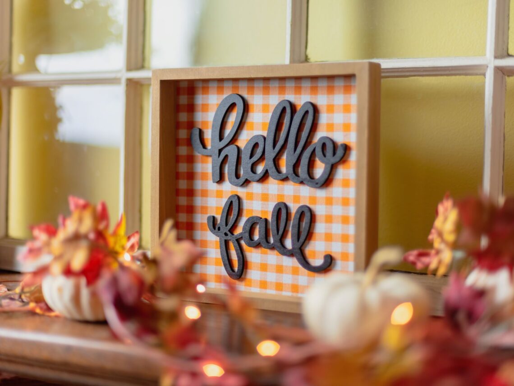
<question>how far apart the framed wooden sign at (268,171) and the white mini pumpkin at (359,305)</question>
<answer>They're about 0.194 meters apart.</answer>
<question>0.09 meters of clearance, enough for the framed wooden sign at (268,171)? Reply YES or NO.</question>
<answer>NO.</answer>
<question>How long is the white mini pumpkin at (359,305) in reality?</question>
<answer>I make the white mini pumpkin at (359,305) about 0.082 meters.</answer>
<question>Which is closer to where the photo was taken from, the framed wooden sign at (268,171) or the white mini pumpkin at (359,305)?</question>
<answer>Pretty sure it's the white mini pumpkin.</answer>
